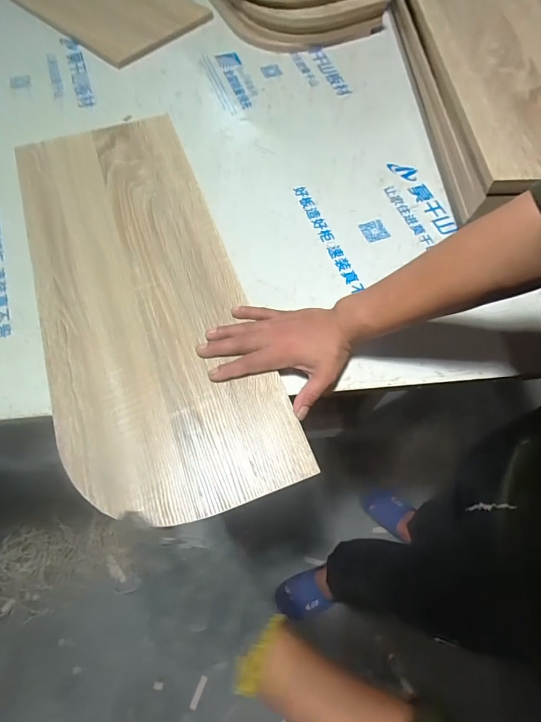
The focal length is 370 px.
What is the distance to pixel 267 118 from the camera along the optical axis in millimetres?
607

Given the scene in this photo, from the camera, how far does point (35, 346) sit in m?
0.430

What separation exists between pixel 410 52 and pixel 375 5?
7.13 inches

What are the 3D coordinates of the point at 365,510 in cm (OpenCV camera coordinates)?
(27.8, 43.7, 106.5)

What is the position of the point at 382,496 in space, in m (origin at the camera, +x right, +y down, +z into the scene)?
(0.325, 0.395, 1.059)

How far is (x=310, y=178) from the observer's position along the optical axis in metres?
0.549

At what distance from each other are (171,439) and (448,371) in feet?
1.023

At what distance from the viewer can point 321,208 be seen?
0.522 metres

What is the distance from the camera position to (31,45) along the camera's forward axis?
0.688 metres

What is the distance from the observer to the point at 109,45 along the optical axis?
67.5 centimetres

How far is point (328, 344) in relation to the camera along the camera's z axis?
1.268ft

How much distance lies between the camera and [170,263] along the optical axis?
0.466 metres

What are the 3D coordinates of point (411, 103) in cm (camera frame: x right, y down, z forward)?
(23.7, -43.3, 62.4)

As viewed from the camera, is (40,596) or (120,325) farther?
(40,596)

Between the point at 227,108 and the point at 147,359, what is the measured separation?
1.536 ft

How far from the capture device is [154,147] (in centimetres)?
55.4

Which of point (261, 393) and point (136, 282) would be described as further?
point (136, 282)

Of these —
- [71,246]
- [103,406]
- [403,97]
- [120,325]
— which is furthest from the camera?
[403,97]

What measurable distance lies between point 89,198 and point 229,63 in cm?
38.3

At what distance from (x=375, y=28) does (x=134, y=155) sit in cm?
54.6

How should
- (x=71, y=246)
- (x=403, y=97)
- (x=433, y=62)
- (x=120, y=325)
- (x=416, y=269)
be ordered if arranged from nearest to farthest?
(x=416, y=269) → (x=120, y=325) → (x=71, y=246) → (x=433, y=62) → (x=403, y=97)

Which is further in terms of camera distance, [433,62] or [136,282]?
[433,62]

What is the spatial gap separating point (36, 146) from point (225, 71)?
34.9cm
